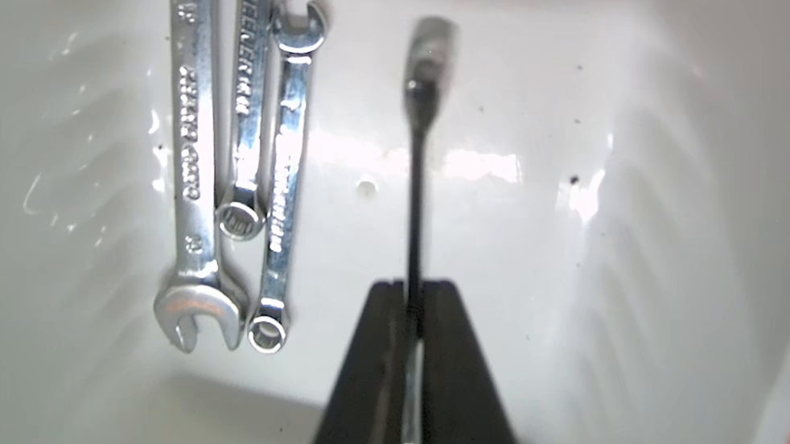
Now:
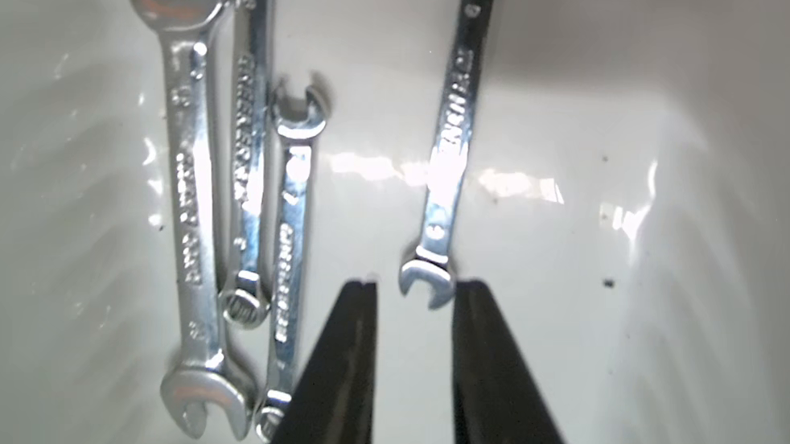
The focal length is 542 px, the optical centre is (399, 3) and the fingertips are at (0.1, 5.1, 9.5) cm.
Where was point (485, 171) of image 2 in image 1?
[472, 82]
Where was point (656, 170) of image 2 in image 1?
[625, 76]
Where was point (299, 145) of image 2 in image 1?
[299, 59]
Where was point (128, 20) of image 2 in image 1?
out of view
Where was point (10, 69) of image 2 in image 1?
out of view
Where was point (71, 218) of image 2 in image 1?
[75, 129]
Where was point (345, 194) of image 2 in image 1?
[341, 106]
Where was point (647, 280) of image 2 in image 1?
[613, 177]
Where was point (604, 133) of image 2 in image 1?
[580, 45]
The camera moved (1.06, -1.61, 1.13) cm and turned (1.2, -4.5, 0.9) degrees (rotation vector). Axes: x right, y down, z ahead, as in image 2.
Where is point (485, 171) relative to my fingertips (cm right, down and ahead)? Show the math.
Match in image 1: (472, 82)
Lens distortion: small, but non-square pixels can throw off triangulation
Estimated depth ≈ 13.4 cm
Right of the camera ≈ 2.1 cm
Down from the camera ≈ 3.9 cm
Offset = (right, down, depth) − fingertips = (2.1, 3.9, 13.4) − (0.1, 5.1, 9.5) = (2.0, -1.2, 3.9) cm
Between the fingers? no
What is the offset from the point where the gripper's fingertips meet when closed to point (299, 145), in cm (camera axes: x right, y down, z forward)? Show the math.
Match in image 1: (299, 59)
Lens distortion: small, but non-square pixels can throw off triangulation
Estimated depth ≈ 14.0 cm
Right of the camera ≈ -2.6 cm
Down from the camera ≈ 3.4 cm
Offset = (right, down, depth) − fingertips = (-2.6, 3.4, 14.0) − (0.1, 5.1, 9.5) = (-2.7, -1.7, 4.5) cm
Between the fingers? no
